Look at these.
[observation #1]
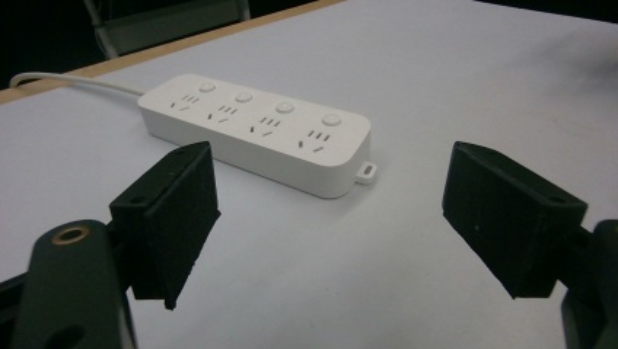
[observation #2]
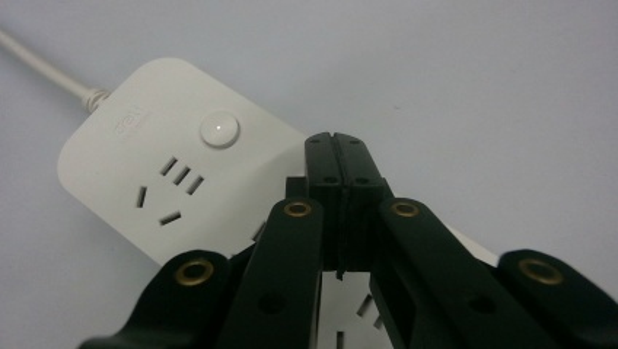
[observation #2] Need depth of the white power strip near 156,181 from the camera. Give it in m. 0.115
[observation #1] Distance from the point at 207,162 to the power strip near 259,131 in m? 0.143
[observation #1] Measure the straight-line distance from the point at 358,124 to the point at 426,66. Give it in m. 0.199
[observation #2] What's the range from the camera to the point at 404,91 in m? 0.164
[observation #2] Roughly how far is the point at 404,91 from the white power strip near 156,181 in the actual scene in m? 0.125
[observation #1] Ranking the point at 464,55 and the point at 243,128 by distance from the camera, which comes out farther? point at 464,55
